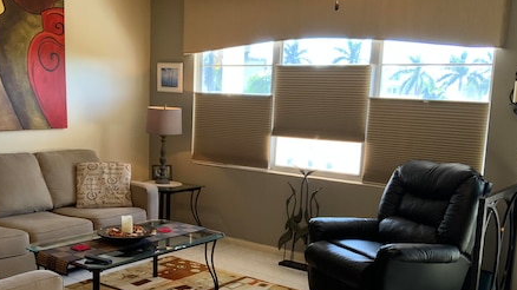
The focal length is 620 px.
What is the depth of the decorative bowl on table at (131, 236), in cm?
412.9
